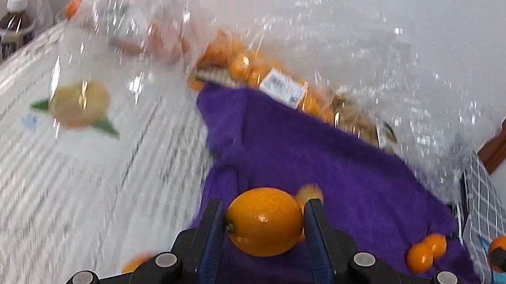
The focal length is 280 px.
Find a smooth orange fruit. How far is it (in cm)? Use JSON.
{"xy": [265, 221], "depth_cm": 10.9}
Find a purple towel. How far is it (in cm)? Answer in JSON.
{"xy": [314, 164], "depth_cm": 32.3}
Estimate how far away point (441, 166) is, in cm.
40.0
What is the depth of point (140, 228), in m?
0.169
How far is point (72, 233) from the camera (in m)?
0.139
